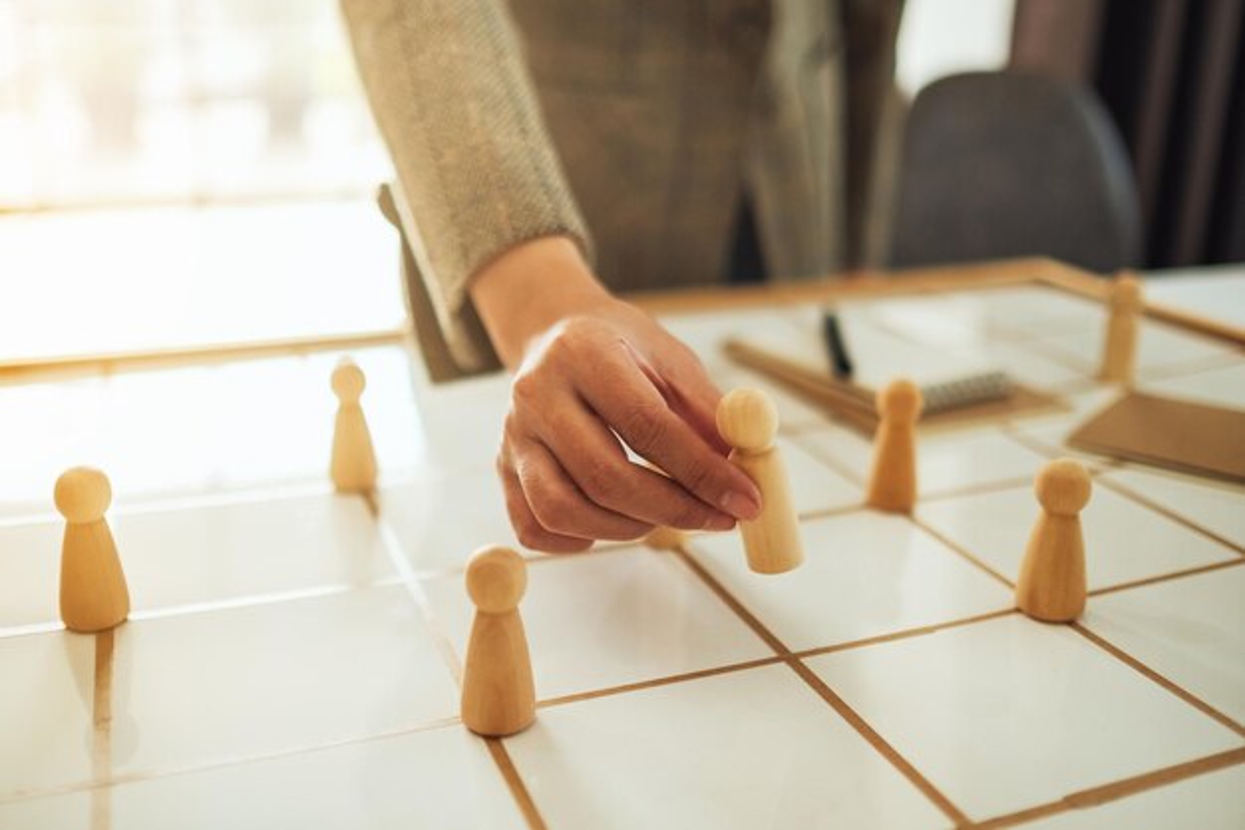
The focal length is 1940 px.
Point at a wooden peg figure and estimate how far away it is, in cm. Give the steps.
Position in the image: (498, 647)
Endpoints: (496, 548), (498, 735)
Apparent span = √((498 − 496)² + (735 − 548)²) = 187 px
Real span ≈ 6.1 cm
Depth = focal length × real span / apparent span = 1940 × 6.1 / 187 = 63.3 cm
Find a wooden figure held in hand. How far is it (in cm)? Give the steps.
Position in the image: (768, 478)
Endpoints: (742, 389), (782, 572)
Apparent span = √((782 − 742)² + (572 − 389)²) = 187 px
Real span ≈ 6.7 cm
Depth = focal length × real span / apparent span = 1940 × 6.7 / 187 = 69.5 cm
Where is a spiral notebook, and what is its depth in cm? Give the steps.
Position in the image: (876, 365)
Endpoints: (724, 345), (1013, 385)
Apparent span = √((1013 − 724)² + (385 − 345)²) = 292 px
Real span ≈ 14.3 cm
Depth = focal length × real span / apparent span = 1940 × 14.3 / 292 = 95.0 cm
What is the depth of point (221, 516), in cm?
78.4
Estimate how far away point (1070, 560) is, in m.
0.71
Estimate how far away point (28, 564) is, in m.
0.74
